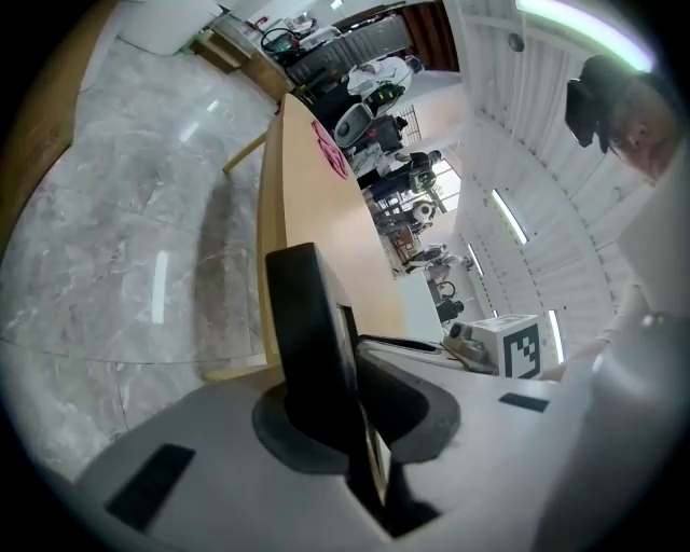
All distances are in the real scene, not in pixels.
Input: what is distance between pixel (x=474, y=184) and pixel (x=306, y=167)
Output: 4835 mm
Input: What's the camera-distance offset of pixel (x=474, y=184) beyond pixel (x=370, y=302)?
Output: 2873 mm
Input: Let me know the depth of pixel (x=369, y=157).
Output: 2186 mm
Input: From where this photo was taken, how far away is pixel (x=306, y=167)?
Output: 261 mm
